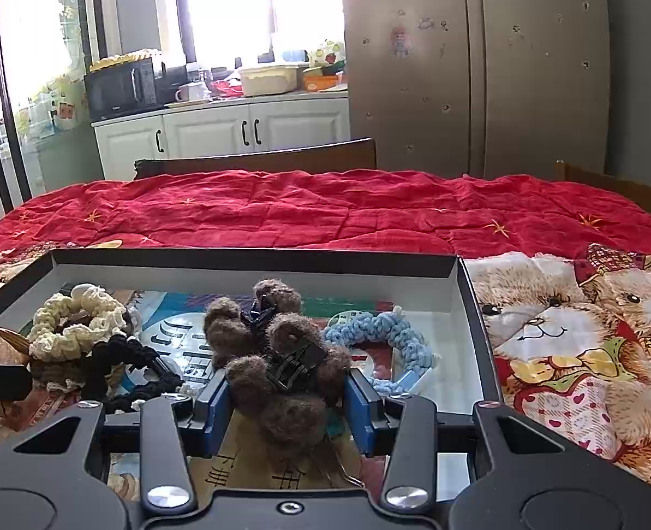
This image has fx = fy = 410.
additional distance the point at (65, 231) beyond the point at (359, 410): 32.2 centimetres
additional distance the point at (143, 198) beyond the point at (439, 219): 12.4 centimetres
additional distance the point at (629, 225) beyond the point at (450, 335): 12.1 centimetres
Distance (the point at (450, 335), the point at (629, 225)): 29.5 centimetres
the point at (62, 58) distance to camera: 165.8 centimetres
Euclidean distance the point at (65, 231) to the point at (439, 219): 43.3 centimetres
